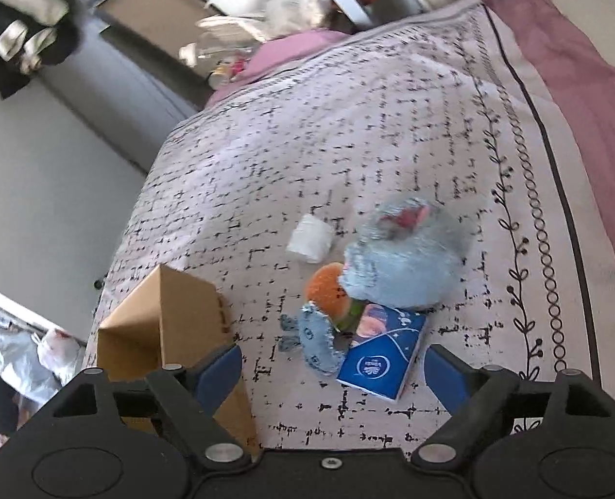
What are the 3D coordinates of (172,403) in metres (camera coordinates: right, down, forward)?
(-0.031, 0.034, 0.072)

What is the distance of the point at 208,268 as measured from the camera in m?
0.455

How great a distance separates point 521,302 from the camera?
23.8cm

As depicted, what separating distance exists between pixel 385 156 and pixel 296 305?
0.603 feet

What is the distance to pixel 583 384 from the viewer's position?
66 mm

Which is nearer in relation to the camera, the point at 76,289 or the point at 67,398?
the point at 67,398

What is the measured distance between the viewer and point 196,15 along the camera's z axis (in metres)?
0.938

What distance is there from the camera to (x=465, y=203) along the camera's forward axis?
0.994 feet

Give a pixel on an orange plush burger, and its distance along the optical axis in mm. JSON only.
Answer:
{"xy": [329, 293], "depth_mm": 294}

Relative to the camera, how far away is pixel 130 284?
0.560 meters

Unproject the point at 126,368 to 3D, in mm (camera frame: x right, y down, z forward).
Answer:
(-221, 141, 383)

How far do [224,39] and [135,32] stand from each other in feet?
0.798

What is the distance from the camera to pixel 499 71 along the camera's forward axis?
0.372m

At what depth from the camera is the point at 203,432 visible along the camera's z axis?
0.202ft

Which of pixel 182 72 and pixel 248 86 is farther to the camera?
pixel 182 72

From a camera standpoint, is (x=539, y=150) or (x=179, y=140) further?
(x=179, y=140)

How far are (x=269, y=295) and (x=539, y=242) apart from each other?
0.260 m

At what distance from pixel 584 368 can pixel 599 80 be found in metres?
0.294

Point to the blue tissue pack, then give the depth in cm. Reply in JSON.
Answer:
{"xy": [382, 359], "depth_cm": 25.2}
